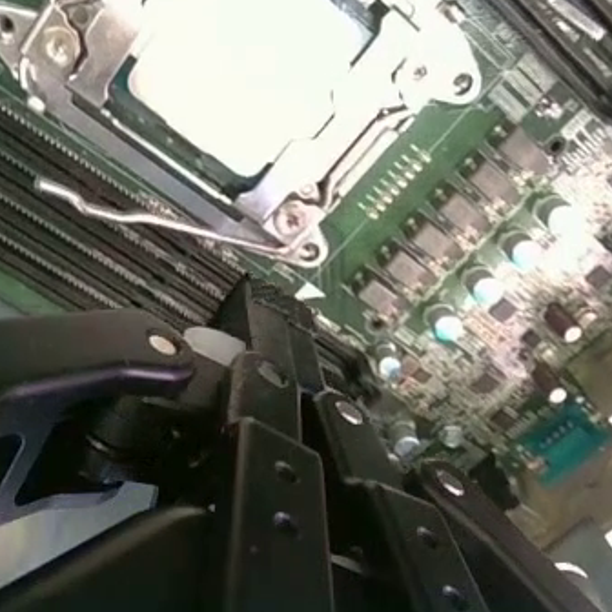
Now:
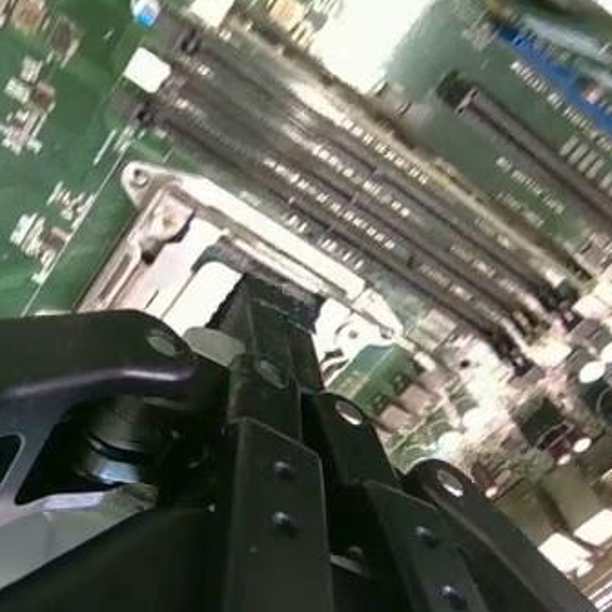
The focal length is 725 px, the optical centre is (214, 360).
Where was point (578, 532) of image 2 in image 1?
out of view
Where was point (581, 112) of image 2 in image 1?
out of view
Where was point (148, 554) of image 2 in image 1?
on the gripper
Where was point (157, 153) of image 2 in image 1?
out of view
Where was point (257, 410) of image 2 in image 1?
on the gripper
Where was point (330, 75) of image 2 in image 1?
out of view
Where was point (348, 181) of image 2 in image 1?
out of view
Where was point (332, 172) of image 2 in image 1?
out of view
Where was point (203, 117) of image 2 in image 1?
out of view
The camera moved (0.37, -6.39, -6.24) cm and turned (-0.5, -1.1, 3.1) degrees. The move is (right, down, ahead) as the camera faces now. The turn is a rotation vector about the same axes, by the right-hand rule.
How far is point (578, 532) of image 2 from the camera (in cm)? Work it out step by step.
Same point in image 1: out of view, so can't triangulate
Depth: about 25.7 cm
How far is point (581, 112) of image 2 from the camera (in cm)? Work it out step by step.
Same point in image 1: out of view, so can't triangulate
Depth: about 19.8 cm
